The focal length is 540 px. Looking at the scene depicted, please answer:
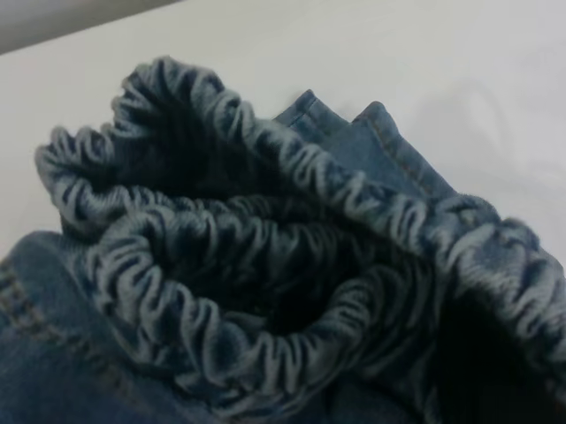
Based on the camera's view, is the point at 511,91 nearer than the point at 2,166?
No

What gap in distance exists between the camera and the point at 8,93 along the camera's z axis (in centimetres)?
29.7

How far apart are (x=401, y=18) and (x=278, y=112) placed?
14.5cm

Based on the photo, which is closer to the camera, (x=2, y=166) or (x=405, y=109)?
(x=2, y=166)

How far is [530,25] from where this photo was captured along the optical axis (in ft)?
1.371

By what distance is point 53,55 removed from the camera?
1.043 feet

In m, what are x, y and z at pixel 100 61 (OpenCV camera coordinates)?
(-0.112, -0.094, 0.325)

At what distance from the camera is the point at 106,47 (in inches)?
13.08

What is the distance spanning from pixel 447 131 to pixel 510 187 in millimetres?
58

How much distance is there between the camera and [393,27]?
415 mm

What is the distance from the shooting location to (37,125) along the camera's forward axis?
292mm

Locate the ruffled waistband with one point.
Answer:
[265,265]

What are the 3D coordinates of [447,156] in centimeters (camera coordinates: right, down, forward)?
(10.8, -4.2, 37.2)

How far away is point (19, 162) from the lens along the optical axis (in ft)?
0.916

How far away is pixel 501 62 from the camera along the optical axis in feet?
1.333

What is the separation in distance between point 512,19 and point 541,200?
15.0 centimetres

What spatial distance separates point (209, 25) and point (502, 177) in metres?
0.225
